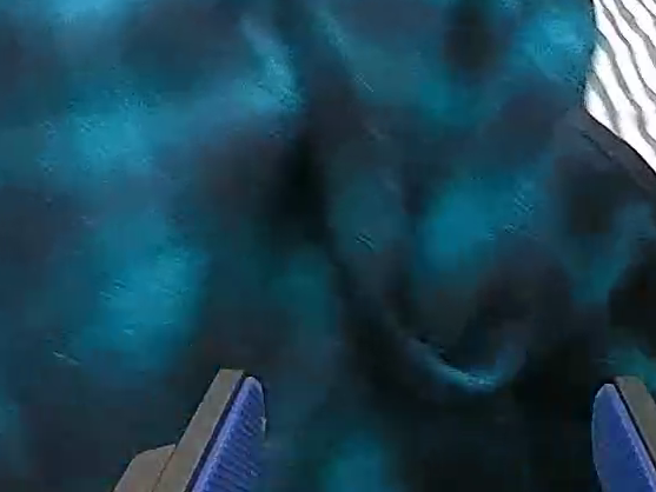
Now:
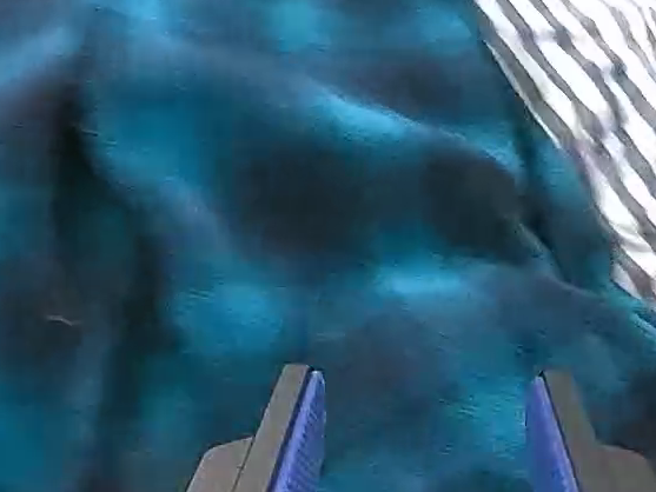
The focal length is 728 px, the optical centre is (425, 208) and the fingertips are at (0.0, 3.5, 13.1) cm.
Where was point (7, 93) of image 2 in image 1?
[213, 145]
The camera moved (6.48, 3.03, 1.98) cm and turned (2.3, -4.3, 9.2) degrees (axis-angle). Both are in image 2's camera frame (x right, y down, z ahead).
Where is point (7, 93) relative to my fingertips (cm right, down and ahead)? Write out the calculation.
In image 1: (213, 145)
Lens distortion: too large to triangulate
Estimated depth ~ 16.8 cm
Right of the camera ~ -11.1 cm
Down from the camera ~ -3.0 cm
Offset = (right, down, depth) - fingertips = (-11.1, -3.0, 16.8) - (0.0, 3.5, 13.1) = (-11.1, -6.5, 3.7) cm
Would closing now pinch that exact spot? no
